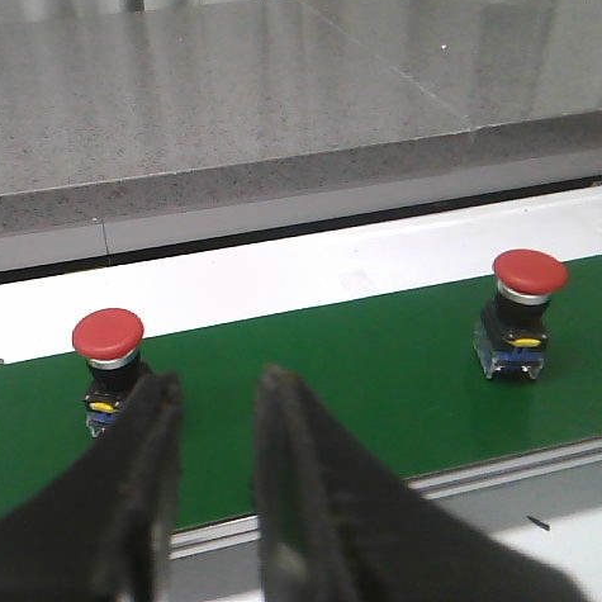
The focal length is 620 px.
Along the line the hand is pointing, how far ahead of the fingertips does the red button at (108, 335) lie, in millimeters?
185 mm
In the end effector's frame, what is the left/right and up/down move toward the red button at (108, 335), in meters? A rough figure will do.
left 0.05 m, down 0.07 m
